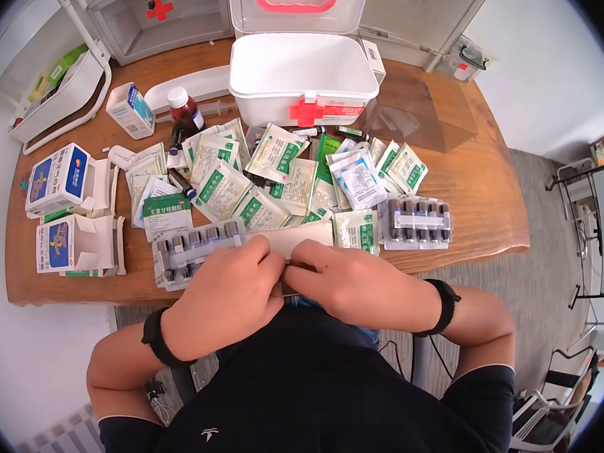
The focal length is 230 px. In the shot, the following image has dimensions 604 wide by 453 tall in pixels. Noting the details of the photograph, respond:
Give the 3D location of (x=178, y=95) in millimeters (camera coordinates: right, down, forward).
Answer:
(-171, -184, 253)

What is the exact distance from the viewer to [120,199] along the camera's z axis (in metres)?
0.316

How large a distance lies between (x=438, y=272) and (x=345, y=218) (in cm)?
109.6

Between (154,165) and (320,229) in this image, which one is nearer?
(320,229)

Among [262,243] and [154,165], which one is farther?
[154,165]

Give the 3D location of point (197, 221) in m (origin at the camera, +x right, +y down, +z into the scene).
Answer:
(-0.160, -0.007, 0.329)

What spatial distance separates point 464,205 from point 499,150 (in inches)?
10.23

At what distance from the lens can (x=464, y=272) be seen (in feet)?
3.659

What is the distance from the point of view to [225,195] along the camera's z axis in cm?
31.6

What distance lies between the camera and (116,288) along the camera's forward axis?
0.289 m

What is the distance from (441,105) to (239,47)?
1.485ft

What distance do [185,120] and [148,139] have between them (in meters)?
0.102

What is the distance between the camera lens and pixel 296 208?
31.7 cm

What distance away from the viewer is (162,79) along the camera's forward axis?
1.204 feet

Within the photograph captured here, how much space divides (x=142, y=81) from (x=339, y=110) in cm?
45.3

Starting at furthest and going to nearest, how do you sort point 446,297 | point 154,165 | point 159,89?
point 159,89
point 154,165
point 446,297

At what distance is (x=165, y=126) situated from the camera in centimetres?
35.4

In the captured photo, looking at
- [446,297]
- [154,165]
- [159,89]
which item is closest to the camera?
[446,297]

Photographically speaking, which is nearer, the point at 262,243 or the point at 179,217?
the point at 262,243

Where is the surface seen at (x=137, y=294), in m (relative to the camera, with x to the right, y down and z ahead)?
(-0.264, 0.110, 0.294)

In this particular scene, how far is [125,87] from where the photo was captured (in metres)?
0.230

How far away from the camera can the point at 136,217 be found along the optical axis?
0.296 m

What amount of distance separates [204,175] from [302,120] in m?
0.168
